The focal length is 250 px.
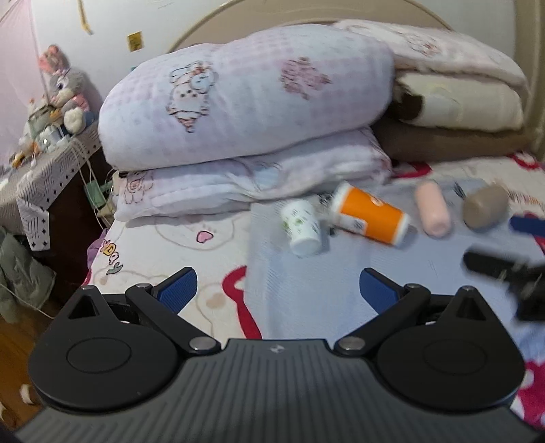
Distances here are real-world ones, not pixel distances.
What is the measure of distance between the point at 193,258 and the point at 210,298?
101mm

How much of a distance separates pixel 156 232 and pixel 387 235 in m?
0.482

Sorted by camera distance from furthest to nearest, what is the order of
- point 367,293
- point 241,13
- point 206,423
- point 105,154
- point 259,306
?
point 241,13, point 105,154, point 259,306, point 367,293, point 206,423

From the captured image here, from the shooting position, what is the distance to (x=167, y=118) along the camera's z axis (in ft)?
1.361

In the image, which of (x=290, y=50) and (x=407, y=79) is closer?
(x=290, y=50)

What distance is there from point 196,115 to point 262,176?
0.185 m

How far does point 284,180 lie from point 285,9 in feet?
2.210

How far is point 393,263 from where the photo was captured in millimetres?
390

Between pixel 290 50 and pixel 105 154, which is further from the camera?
pixel 105 154

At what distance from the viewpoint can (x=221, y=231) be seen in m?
0.540

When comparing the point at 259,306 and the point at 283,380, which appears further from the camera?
the point at 259,306

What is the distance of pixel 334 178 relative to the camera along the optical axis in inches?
20.09

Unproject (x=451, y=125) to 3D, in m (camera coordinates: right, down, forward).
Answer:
(0.476, -0.229, 0.534)

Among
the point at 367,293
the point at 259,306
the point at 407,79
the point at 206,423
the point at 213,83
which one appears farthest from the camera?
the point at 407,79

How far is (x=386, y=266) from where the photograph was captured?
38.8 cm

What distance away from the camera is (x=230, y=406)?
0.131ft

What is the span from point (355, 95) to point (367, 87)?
0.097ft

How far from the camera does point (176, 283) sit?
0.114m

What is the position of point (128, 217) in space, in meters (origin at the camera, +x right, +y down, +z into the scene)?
(-0.346, 0.015, 0.530)

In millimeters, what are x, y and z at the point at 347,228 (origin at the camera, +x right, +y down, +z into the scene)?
(128, 31, 437)

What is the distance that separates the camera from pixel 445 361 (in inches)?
1.78

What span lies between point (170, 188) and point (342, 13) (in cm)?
82.9

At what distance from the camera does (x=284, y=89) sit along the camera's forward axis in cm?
40.0
